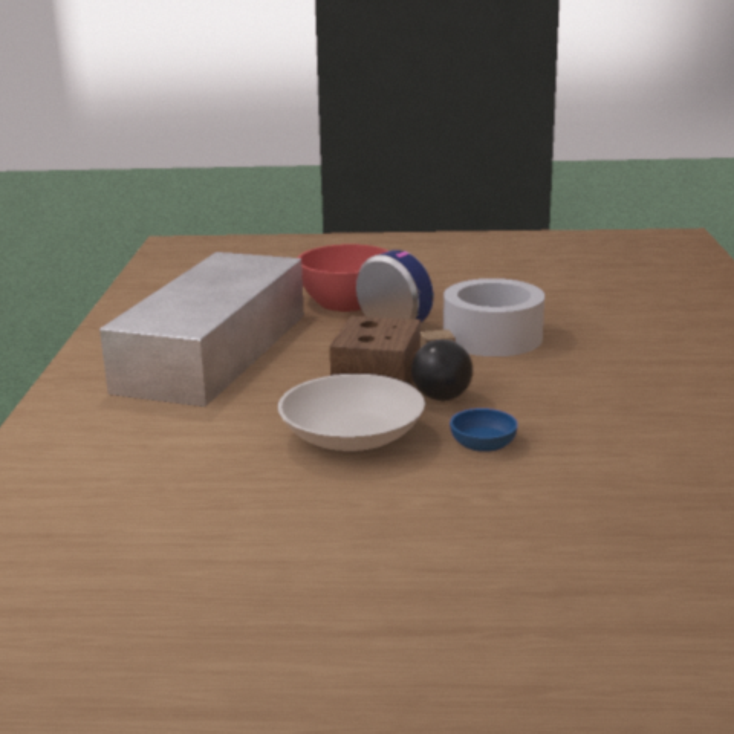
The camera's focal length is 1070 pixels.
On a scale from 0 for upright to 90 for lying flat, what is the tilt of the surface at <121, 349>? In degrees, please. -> 0°.
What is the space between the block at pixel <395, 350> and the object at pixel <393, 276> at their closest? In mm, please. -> 58 mm.
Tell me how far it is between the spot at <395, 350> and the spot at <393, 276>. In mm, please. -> 155 mm.
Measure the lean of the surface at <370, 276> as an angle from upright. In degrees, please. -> 0°.
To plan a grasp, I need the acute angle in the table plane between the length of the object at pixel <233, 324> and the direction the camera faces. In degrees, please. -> 19°.
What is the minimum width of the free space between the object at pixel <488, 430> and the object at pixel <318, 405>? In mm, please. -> 25 mm.
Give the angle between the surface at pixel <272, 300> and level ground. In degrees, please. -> 90°.
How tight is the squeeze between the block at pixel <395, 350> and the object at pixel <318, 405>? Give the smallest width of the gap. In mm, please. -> 22 mm.
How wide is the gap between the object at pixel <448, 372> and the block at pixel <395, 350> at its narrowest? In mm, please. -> 6 mm.
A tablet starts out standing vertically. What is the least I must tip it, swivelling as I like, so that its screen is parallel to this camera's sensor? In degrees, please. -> 23°.
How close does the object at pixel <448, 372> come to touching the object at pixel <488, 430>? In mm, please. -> 36 mm.
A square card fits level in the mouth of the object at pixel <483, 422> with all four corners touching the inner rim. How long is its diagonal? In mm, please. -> 52 mm.
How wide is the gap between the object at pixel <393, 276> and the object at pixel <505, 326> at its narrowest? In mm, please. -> 11 mm.
